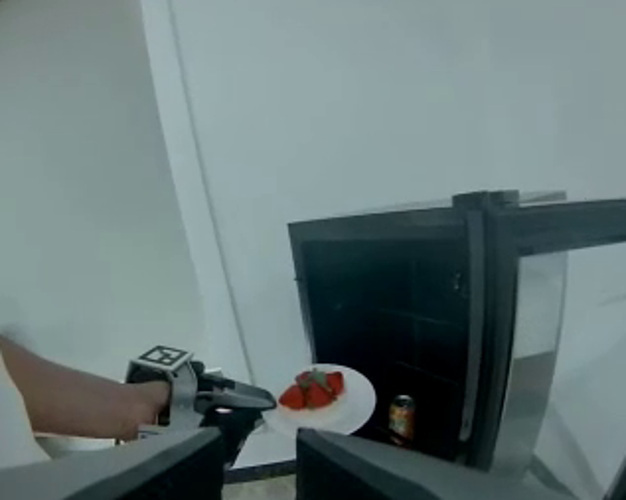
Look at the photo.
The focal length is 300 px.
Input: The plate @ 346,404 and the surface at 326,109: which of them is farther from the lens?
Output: When the plate @ 346,404 and the surface at 326,109 are compared by camera distance, the farther is the surface at 326,109.
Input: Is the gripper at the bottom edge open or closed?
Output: It is open.
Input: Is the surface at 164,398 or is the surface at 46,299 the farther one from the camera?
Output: Comparing the surface at 46,299 and the surface at 164,398, the more distant object is the surface at 46,299.
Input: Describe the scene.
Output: A person's hand is using a hand-held gripper to hold a white plate of red strawberries in front of a small black fridge with its door open. A can stands inside the fridge, and the walls around it are plain and pale. The dark jaws of another gripper show at the bottom edge.
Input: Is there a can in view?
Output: Yes, there is a can in view.
